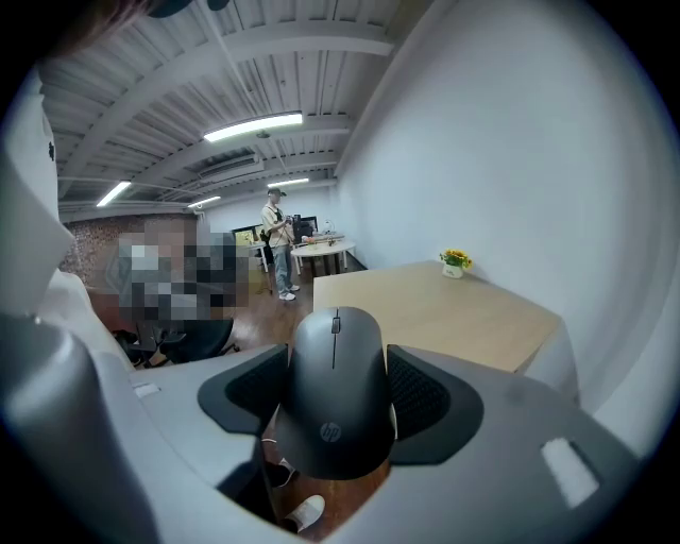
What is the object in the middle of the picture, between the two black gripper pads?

A dark HP computer mouse.

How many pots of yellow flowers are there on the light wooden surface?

There is one pot of yellow flowers.

Compute the depth of the dark grey computer mouse @ (337, 390) in camera coordinates. (in feet) Reply in plain English.

In camera coordinates, the dark grey computer mouse @ (337, 390) has a depth of 0.2 feet.

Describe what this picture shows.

A gripper holds a dark computer mouse in a large room with a light wooden table, a small pot of flowers, and a person in a cap standing in the background.

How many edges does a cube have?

A cube has 12 edges.

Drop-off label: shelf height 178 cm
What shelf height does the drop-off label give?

The label gives a shelf height of 178 cm.

The point at (375, 254) — depth (feet)? Reply in plain English.

The picture puts the point at (375, 254) at a depth of 8.7 feet.

